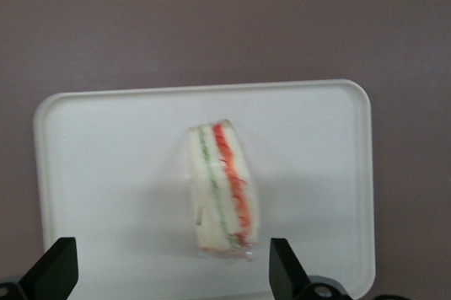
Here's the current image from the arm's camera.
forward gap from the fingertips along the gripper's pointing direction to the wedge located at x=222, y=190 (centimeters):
15.3
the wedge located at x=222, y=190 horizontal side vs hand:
right
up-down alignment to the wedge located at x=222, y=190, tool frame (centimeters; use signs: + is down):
2.4
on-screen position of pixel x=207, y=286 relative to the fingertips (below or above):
below
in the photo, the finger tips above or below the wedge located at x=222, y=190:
below
